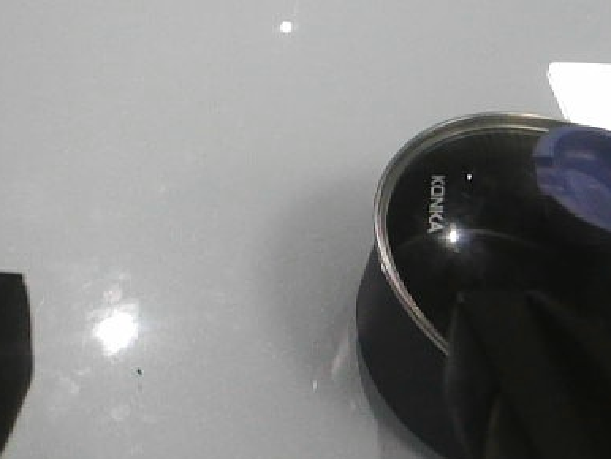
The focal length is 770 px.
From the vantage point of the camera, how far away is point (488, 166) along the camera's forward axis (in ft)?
1.385

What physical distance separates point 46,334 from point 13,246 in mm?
62

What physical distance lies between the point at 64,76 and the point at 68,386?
0.766ft

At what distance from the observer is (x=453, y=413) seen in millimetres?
110

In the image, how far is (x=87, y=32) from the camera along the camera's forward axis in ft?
1.828

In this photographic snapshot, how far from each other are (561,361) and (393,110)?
465 mm

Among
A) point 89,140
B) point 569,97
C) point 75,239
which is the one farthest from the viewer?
point 569,97

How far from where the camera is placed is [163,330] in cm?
41.8

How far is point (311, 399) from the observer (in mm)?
408

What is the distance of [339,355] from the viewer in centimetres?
42.6

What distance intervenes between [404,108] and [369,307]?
19.9cm

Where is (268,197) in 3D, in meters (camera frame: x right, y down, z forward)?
(-0.023, -0.020, 0.485)

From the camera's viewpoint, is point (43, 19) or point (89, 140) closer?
point (89, 140)

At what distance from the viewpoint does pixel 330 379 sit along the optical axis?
0.417 m

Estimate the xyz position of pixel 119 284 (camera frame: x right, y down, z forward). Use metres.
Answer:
(-0.104, 0.031, 0.432)

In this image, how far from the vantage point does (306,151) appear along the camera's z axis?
514 millimetres

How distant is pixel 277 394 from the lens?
0.407m

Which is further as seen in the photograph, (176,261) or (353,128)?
(353,128)

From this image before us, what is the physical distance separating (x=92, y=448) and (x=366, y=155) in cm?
25.3

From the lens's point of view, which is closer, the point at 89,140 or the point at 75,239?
the point at 75,239

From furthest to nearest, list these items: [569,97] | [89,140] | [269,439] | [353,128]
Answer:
[569,97] → [353,128] → [89,140] → [269,439]

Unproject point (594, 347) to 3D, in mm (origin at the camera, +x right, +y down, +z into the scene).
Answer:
(32, 13, 93)

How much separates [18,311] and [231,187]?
38.4cm
